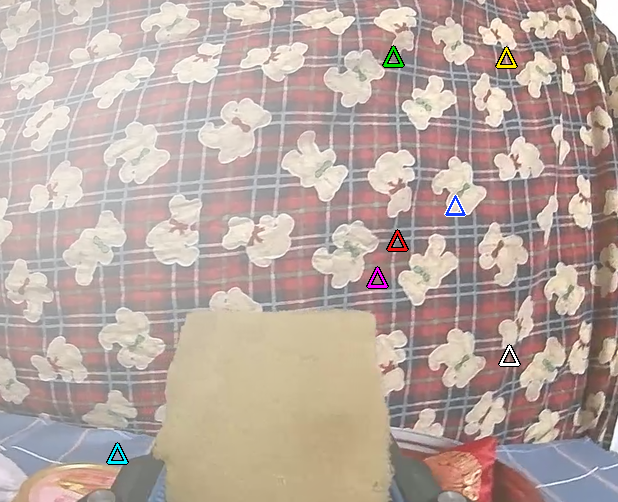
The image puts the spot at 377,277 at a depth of 44.9 centimeters.
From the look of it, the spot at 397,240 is 45.3 centimeters from the camera.
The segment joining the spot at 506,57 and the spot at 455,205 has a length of 27.4 centimeters.
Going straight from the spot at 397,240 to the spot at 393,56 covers 23.6 centimeters.
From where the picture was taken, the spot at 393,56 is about 44.6 centimeters away.
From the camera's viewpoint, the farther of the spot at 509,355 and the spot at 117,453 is the spot at 509,355.
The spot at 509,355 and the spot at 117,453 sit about 49.3 centimeters from each other.
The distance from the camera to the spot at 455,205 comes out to 46.5 centimeters.
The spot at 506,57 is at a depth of 49.2 centimeters.
